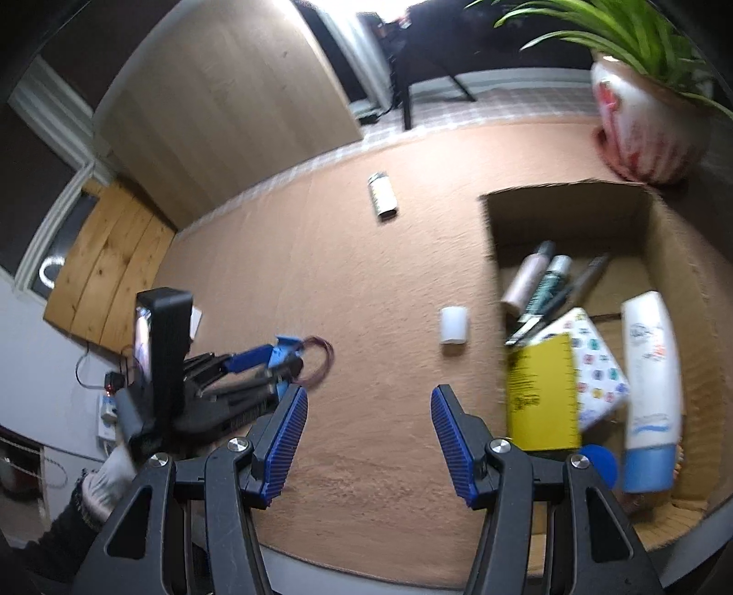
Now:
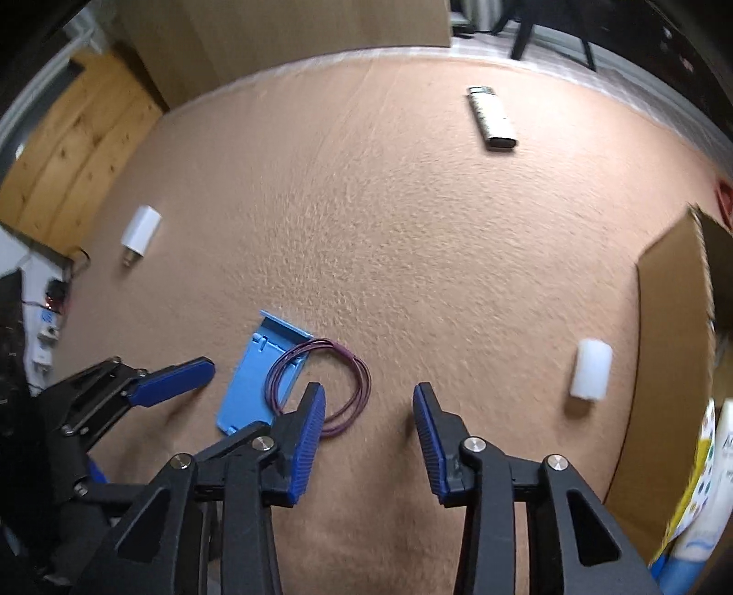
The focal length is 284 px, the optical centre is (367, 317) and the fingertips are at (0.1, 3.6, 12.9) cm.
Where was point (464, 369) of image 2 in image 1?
[377, 347]
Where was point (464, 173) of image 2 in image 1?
[368, 242]
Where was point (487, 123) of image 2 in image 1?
[378, 204]
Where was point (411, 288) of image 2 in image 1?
[346, 315]
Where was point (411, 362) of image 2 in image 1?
[349, 352]
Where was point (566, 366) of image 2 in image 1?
[438, 328]
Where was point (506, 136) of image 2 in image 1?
[389, 208]
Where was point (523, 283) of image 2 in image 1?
[404, 293]
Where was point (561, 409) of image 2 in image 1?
[441, 354]
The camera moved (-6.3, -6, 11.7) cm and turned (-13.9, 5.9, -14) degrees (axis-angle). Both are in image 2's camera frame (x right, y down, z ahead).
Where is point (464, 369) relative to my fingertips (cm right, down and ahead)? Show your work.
Same point in image 1: (377, 347)
Lens distortion: small
With the camera's turn undone = (377, 347) rotated by (13.9, -5.9, 14) degrees = (349, 276)
Shift in x = 349 - 464 = -115 px
Pixels from centre = 349 - 367 = -18 px
Depth = (focal length * move right - pixels from centre * move ahead) / shift = (284 * (-6.3) - (-18) * 11.7) / (-115) = (-1789.2 - (-210.6)) / (-115) = -1578.6 / (-115) = 13.7 cm
Right of the camera: about 4.9 cm
Down from the camera: about 2.7 cm
Offset = (right, down, depth) - fingertips = (4.9, 2.7, 13.7) - (0.1, 3.6, 12.9) = (4.8, -0.9, 0.8) cm
Between the fingers? maybe
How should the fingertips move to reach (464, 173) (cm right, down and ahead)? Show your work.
Same point in image 1: (368, 242)
Lens distortion: too large to triangulate
Estimated depth: about 15.7 cm
Right of the camera: about 6.2 cm
Down from the camera: about -9.2 cm
Offset = (right, down, depth) - fingertips = (6.2, -9.2, 15.7) - (0.1, 3.6, 12.9) = (6.1, -12.8, 2.8) cm
Between the fingers? no
